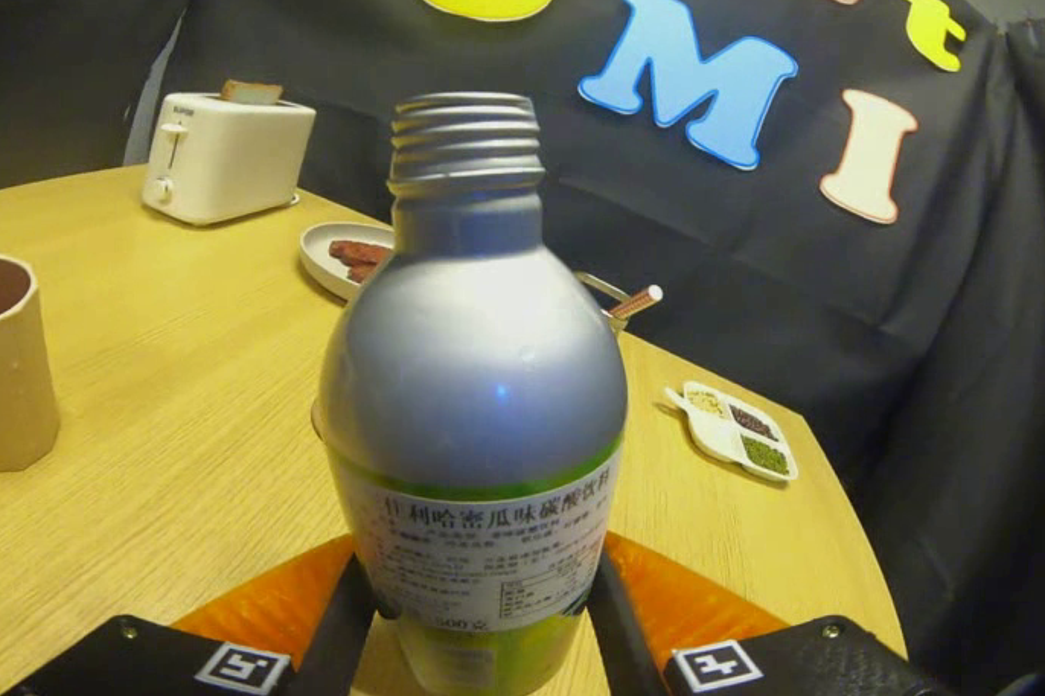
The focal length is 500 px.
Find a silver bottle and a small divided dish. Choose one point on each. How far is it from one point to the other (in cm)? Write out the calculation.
Silver bottle: at (469, 410), depth ~ 7.9 cm
Small divided dish: at (735, 430), depth ~ 48.5 cm
Offset across the image ~ 28.6 cm
Depth offset = 48.5 - 7.9 = 40.6 cm
Distance = sqrt(offset across the image**2 + depth offset**2) = sqrt(28.6**2 + 40.6**2) = 49.7 cm
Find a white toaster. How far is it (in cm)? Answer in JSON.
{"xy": [226, 148], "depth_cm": 49.8}
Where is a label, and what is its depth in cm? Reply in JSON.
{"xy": [477, 562], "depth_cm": 9.1}
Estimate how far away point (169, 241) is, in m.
0.487
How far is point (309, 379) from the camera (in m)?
0.375
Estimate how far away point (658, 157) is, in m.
0.728
